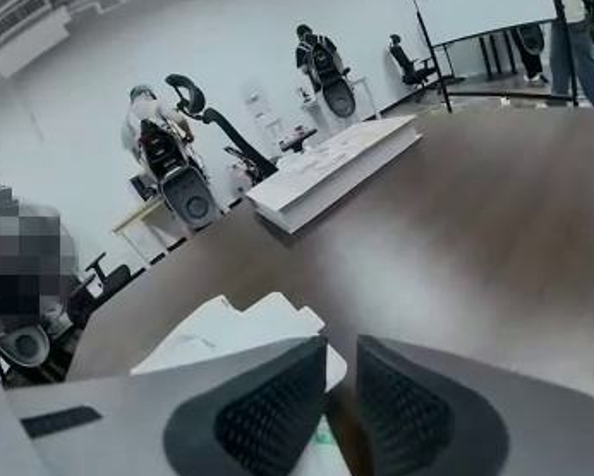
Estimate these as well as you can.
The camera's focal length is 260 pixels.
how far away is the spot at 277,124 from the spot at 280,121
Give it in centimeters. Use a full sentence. The actual distance between the spot at 280,121 and the spot at 277,124 is close to 10.2 centimeters.
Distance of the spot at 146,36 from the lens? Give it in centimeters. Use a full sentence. Seen from the camera, the spot at 146,36 lies at a depth of 249.8 centimeters.
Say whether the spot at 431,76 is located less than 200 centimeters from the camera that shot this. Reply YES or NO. NO
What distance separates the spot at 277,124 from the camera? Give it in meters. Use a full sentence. The spot at 277,124 is at a depth of 3.257 meters.
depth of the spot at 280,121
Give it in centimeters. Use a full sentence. From where the picture was taken, the spot at 280,121 is about 331.1 centimeters away.
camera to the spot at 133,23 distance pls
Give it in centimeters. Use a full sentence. The z-distance from the camera to the spot at 133,23 is 237.9 centimeters.
